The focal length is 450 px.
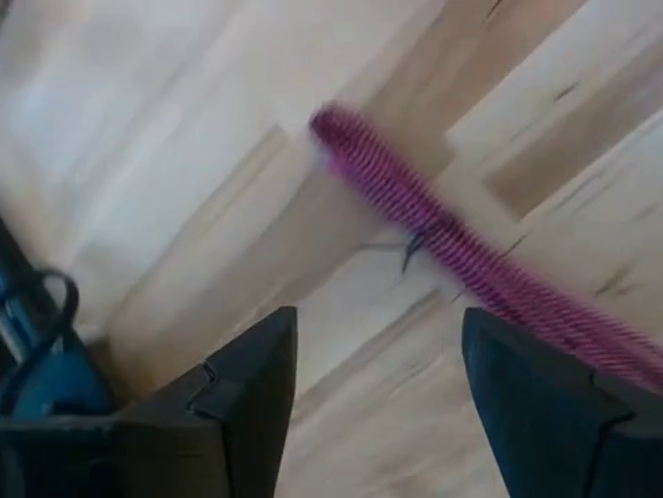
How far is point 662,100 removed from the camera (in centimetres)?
14.8

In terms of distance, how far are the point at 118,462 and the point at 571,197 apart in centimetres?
16.6

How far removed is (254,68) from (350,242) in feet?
0.295

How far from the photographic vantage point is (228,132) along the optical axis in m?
0.209

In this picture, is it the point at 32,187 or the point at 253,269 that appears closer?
the point at 253,269

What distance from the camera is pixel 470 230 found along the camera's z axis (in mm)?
173

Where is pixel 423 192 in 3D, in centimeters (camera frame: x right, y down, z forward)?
(3.6, -2.2, 17.5)

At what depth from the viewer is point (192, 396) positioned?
63 millimetres

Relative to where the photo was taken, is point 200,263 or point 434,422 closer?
point 434,422

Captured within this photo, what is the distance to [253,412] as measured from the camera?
7.0 centimetres

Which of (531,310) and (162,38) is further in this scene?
(162,38)

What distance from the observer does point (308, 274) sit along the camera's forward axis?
19.9 cm

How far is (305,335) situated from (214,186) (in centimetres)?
8.2

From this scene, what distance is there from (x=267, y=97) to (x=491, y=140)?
3.88 inches

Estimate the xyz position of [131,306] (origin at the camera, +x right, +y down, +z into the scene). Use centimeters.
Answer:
(-10.5, 3.0, 23.6)

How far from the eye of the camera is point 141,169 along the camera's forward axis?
228 mm

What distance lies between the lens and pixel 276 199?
202 mm

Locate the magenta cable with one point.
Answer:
(471, 256)
